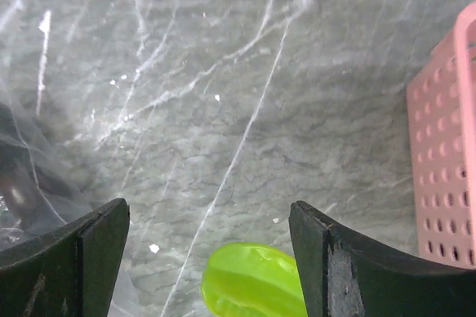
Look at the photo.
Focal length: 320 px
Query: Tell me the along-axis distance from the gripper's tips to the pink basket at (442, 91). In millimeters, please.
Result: approx. 70 millimeters
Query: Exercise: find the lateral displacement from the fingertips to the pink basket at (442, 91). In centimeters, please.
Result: 13.2 centimeters right
